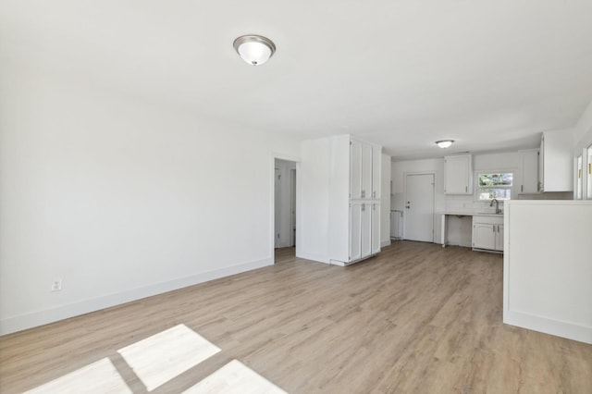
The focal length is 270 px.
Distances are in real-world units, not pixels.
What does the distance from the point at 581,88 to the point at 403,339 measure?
128 inches

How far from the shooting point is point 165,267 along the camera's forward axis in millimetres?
3615

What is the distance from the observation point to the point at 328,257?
17.4 feet

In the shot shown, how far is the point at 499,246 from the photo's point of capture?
6316mm

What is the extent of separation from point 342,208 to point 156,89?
11.7 ft

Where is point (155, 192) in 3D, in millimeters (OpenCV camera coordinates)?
(-1865, -55, 3531)

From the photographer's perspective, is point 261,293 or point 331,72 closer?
point 331,72

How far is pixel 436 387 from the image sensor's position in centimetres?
185

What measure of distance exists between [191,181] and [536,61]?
4.07 metres

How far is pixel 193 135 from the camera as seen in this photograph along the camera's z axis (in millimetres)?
3914

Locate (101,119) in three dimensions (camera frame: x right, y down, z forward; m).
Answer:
(-2.25, -0.89, 3.06)

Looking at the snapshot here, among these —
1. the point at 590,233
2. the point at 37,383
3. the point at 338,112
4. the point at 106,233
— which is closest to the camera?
the point at 37,383

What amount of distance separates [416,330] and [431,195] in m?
6.06

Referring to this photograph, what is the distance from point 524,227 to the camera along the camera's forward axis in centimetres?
286

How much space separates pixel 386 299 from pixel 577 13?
3.15 meters

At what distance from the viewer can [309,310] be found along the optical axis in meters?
3.11

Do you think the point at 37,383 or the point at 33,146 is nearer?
the point at 37,383

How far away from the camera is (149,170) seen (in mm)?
3465

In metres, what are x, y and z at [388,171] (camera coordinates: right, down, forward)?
(2.58, -0.71, 7.37)

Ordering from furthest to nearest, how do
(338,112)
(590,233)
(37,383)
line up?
(338,112), (590,233), (37,383)

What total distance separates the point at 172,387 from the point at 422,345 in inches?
81.4

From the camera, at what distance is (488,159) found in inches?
271
